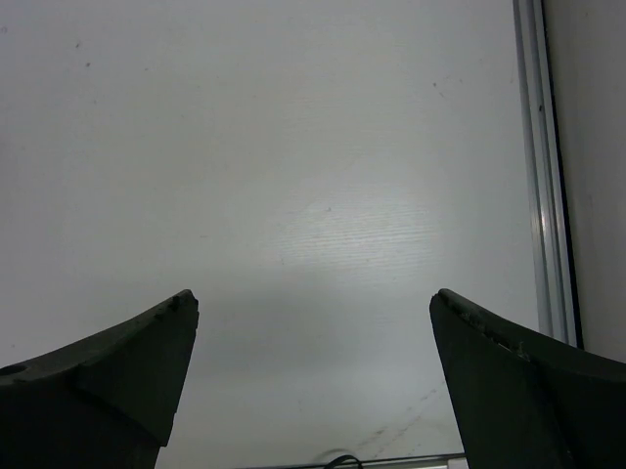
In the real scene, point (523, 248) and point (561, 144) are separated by 13.8 centimeters, point to point.
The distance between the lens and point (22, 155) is 45.0 centimeters.
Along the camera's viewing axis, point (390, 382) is 44.8 centimeters out.
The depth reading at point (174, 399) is 12.4 centimeters.
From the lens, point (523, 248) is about 45.9 centimeters away.
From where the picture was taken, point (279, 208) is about 45.5 centimeters away.
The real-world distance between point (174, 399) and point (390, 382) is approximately 36.9 centimeters.
